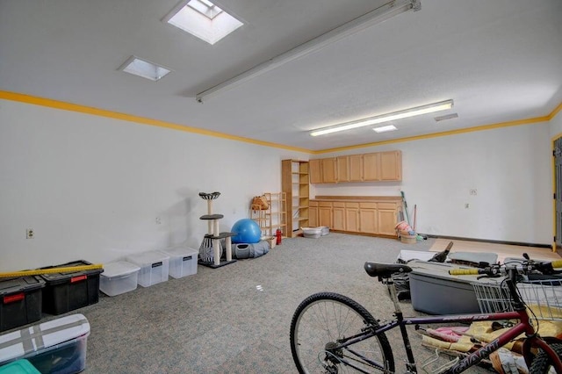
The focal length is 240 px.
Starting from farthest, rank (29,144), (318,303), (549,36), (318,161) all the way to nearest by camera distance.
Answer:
(318,161)
(29,144)
(549,36)
(318,303)

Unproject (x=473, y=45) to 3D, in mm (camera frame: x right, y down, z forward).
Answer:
(1788, -1316, 2230)

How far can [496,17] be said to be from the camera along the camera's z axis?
188cm

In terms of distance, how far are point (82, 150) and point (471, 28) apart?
4.84 m

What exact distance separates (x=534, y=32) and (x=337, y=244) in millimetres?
4657

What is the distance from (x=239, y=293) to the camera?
3.15m

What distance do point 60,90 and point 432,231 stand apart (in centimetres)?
774

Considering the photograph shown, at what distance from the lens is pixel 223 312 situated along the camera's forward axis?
269 centimetres

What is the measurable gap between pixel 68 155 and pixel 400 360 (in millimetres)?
4625

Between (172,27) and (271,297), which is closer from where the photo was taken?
(172,27)

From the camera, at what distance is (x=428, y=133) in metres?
5.96

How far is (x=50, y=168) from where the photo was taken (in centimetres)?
328

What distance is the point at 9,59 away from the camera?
226cm

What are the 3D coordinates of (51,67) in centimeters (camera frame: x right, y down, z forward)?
(-232, -121, 243)

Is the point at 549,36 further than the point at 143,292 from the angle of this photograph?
No

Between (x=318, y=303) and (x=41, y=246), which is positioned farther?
(x=41, y=246)

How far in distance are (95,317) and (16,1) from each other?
2.87 metres

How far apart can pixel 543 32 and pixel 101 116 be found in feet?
17.5

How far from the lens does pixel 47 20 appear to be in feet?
5.85

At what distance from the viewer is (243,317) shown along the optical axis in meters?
2.57

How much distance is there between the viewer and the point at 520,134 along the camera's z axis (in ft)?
16.6

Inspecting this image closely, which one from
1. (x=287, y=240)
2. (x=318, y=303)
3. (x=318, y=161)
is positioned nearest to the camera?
(x=318, y=303)

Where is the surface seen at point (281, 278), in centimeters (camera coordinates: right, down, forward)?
(1, 140, 366)
